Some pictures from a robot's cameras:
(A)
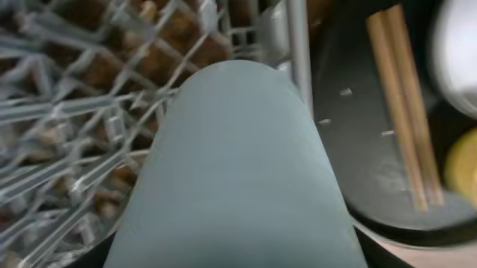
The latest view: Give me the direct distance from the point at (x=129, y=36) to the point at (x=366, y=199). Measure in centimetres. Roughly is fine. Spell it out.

thirty-one centimetres

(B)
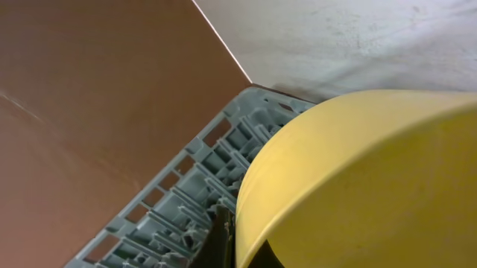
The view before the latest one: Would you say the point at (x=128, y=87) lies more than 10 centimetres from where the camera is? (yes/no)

yes

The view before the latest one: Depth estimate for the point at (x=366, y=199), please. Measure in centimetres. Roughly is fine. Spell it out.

twenty-nine centimetres

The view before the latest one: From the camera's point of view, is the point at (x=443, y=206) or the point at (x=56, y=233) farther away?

the point at (x=443, y=206)

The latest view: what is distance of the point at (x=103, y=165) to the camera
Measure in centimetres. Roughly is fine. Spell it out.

fifty-eight centimetres

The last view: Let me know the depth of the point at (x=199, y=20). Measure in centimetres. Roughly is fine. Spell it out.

fifty-eight centimetres

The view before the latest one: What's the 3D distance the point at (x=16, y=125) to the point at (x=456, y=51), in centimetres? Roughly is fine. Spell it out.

forty-five centimetres

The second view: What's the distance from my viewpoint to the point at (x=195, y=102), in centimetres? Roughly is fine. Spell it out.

sixty-three centimetres

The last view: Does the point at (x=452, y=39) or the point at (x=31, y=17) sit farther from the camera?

the point at (x=31, y=17)

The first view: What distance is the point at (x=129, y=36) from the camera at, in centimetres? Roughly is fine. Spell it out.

twenty-three centimetres

